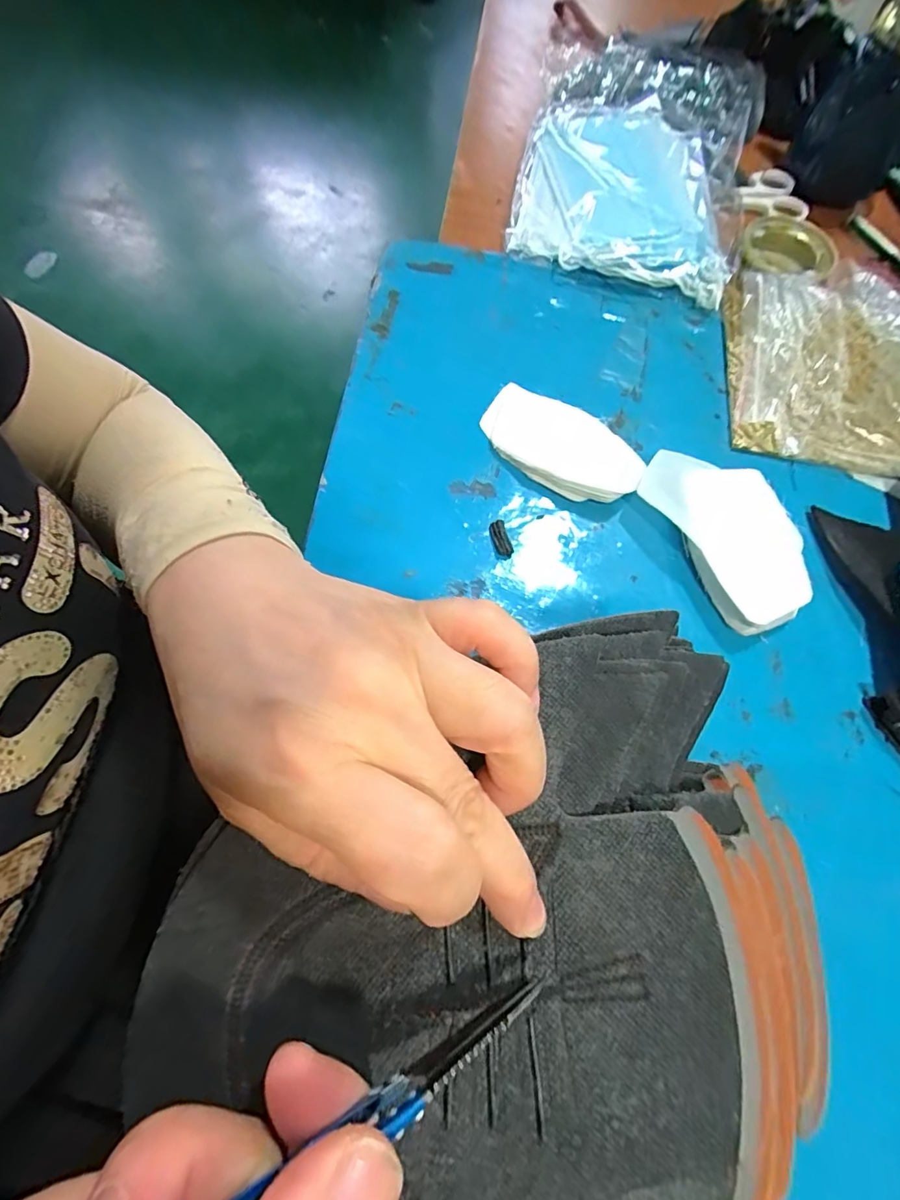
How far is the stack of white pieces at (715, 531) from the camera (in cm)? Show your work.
Endpoints: (660, 450), (781, 625)
True span ≈ 12.3 cm
Span in pixels = sqrt((781 - 660)^2 + (625 - 450)^2) = 213 px
Focal length ≈ 500 px
Distance from the camera = focal length * true span / span in pixels = 500 * 12.3 / 213 = 28.9 cm
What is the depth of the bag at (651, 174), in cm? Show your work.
Endpoints: (670, 46), (616, 279)
True span ≈ 19.4 cm
Span in pixels = sqrt((670 - 616)^2 + (279 - 46)^2) = 239 px
Distance from the camera = focal length * true span / span in pixels = 500 * 19.4 / 239 = 40.6 cm
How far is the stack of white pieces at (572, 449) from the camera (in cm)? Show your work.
Endpoints: (489, 404), (634, 491)
True span ≈ 10.5 cm
Span in pixels = sqrt((634 - 489)^2 + (491 - 404)^2) = 169 px
Distance from the camera = focal length * true span / span in pixels = 500 * 10.5 / 169 = 31.1 cm
